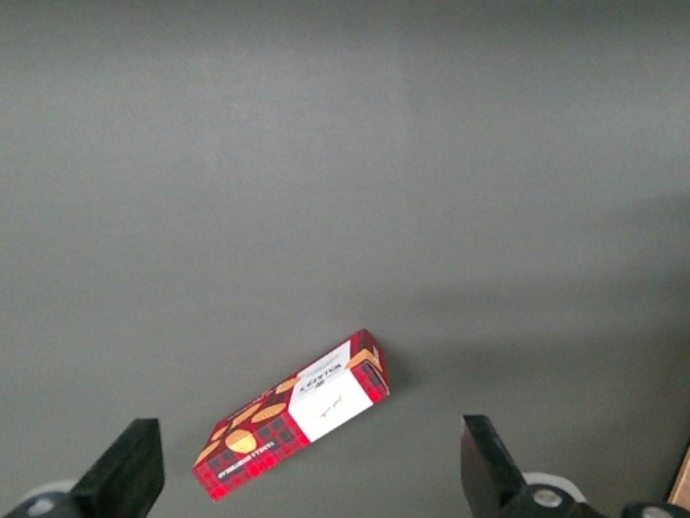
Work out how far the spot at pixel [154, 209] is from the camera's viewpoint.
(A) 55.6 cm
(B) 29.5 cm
A

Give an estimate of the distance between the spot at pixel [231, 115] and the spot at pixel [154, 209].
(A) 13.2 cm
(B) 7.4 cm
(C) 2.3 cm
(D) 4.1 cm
A

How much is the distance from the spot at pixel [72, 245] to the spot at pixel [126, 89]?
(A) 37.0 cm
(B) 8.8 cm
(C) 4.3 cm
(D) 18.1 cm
D

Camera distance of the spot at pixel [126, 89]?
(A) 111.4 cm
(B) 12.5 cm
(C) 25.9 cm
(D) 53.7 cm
D

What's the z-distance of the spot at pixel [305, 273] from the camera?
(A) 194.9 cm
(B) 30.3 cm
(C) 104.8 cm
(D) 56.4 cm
D

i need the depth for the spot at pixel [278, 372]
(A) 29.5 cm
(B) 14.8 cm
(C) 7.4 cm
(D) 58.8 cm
D

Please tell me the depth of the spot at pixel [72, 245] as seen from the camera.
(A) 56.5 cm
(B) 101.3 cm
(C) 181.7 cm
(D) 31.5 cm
A

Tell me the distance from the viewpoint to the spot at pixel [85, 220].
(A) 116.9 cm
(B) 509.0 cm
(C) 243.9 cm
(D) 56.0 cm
D

